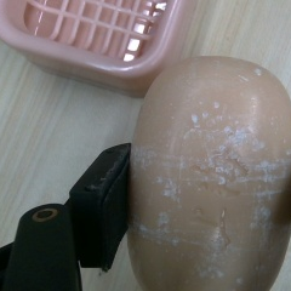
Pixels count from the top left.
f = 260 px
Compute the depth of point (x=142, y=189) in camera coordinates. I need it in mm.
About 79 millimeters.

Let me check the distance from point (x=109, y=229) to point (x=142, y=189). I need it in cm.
My estimate is 1.4 centimeters.

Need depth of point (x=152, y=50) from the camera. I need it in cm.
Roughly 11.3 centimeters from the viewpoint.

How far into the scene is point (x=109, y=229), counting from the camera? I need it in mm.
Roughly 73 millimeters.

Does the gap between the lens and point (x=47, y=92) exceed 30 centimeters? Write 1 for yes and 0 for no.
0

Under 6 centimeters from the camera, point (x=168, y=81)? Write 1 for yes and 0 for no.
0

